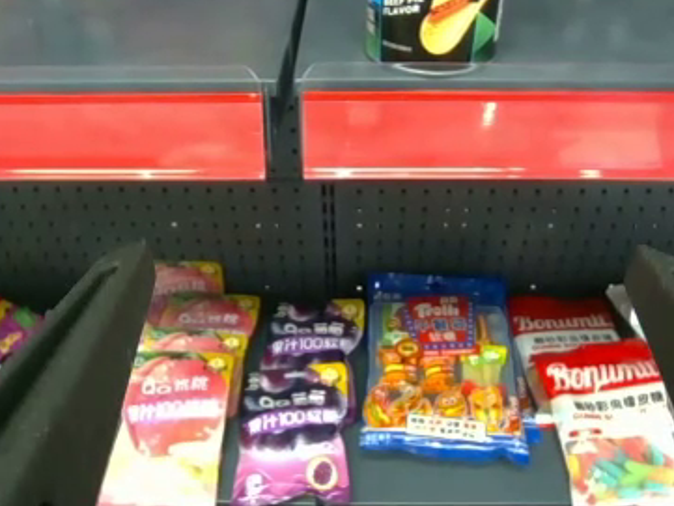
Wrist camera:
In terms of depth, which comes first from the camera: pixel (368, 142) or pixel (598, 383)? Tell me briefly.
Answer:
Pixel (368, 142) is in front.
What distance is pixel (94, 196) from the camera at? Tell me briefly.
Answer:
About 67.6 centimeters.
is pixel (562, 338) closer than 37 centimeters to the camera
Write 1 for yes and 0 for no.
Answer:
0
